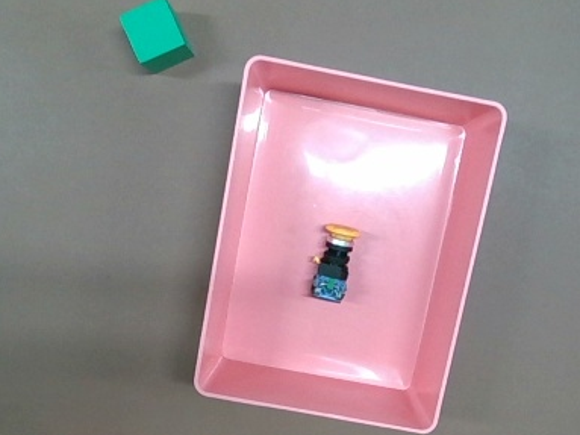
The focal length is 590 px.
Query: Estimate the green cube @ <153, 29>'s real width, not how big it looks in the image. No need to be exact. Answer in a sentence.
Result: I'd say 5 centimetres.
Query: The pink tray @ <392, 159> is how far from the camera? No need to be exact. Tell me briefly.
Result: Depth: 63 centimetres.
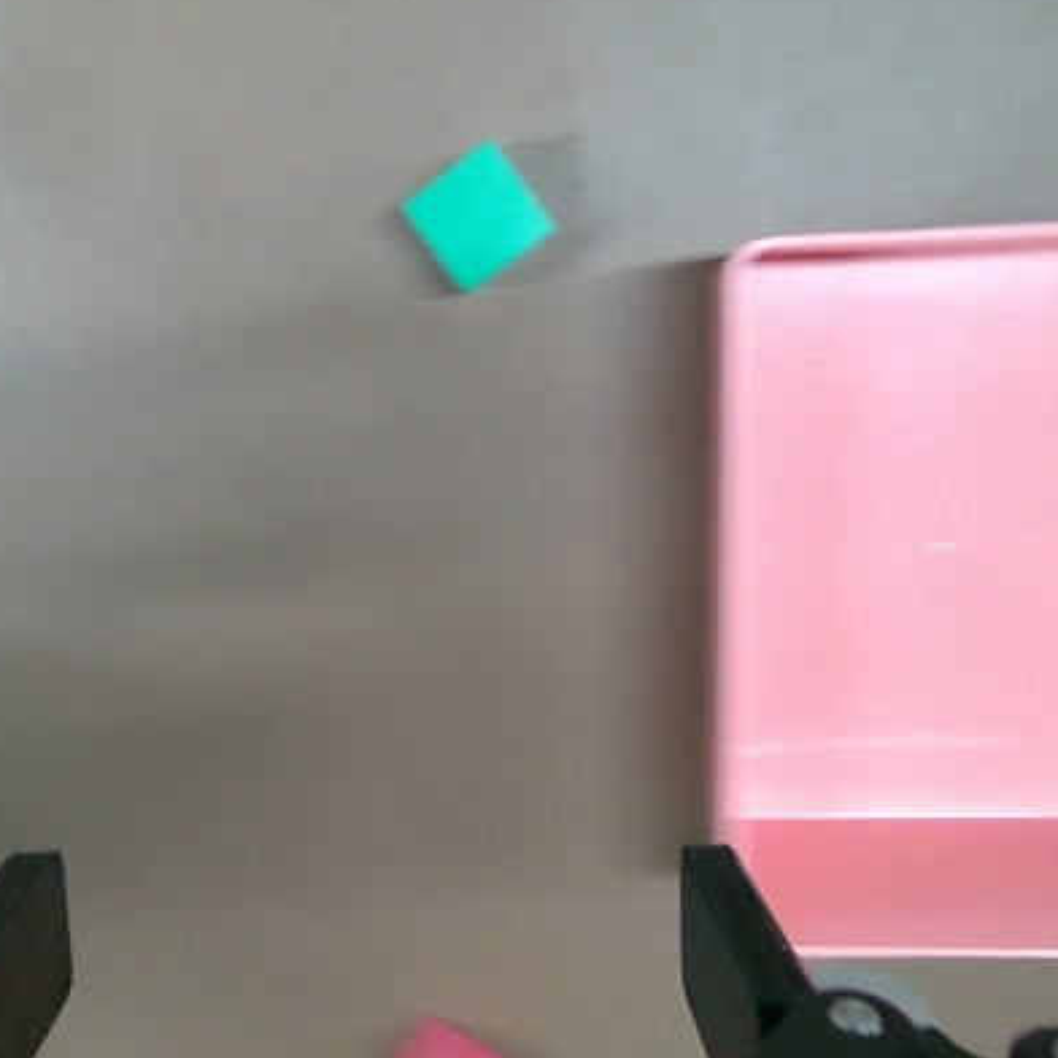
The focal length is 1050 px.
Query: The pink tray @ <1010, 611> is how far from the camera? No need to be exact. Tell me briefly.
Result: Depth: 53 centimetres.
